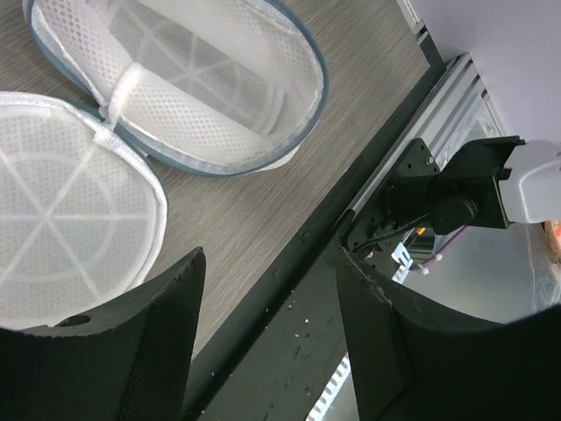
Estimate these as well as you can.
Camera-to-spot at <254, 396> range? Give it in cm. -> 32.8 cm
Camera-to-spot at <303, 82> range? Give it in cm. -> 24.3 cm
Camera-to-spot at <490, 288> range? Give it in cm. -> 56.6 cm
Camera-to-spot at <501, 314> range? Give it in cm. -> 58.5 cm
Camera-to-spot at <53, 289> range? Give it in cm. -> 24.0 cm
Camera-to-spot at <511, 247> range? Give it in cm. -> 61.1 cm
